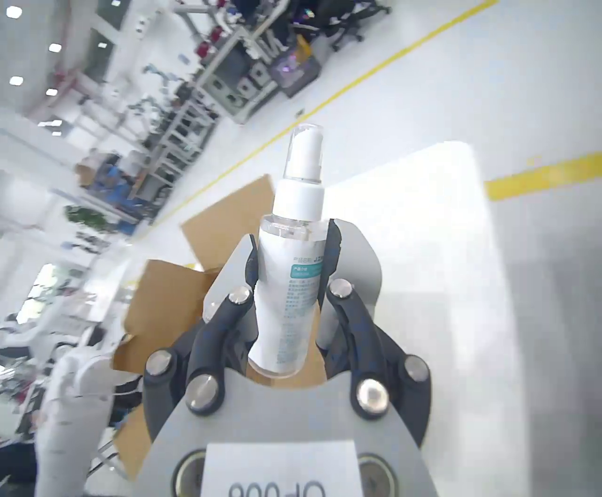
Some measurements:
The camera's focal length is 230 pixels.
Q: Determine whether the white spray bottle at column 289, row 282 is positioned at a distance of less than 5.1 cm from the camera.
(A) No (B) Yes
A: (A) No
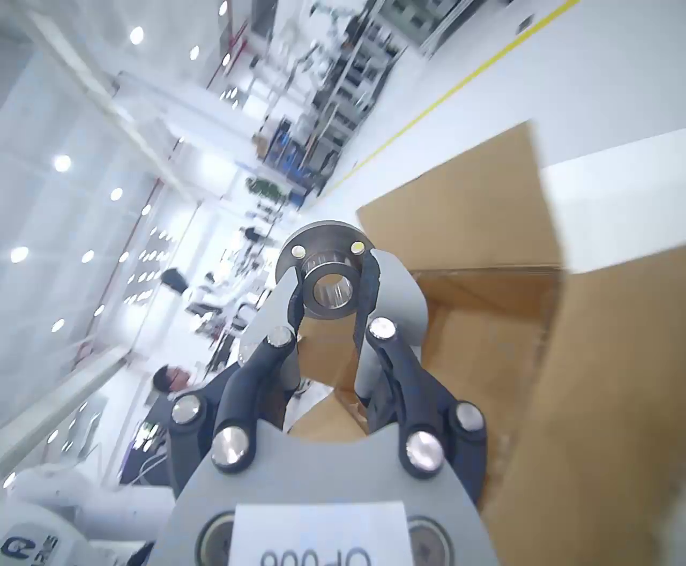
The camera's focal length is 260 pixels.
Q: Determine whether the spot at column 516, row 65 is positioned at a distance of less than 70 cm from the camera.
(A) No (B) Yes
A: (A) No
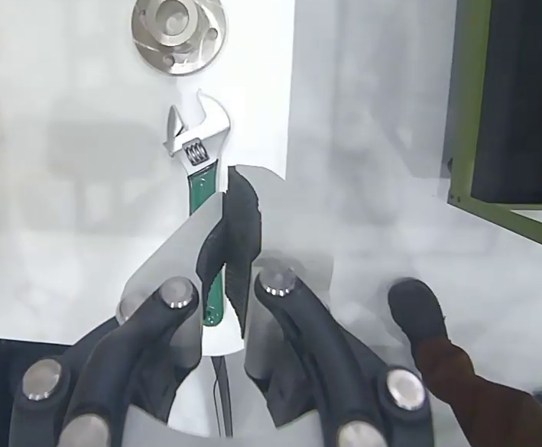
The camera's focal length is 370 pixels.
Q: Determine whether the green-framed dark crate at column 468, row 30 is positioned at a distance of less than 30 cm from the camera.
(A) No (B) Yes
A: (A) No
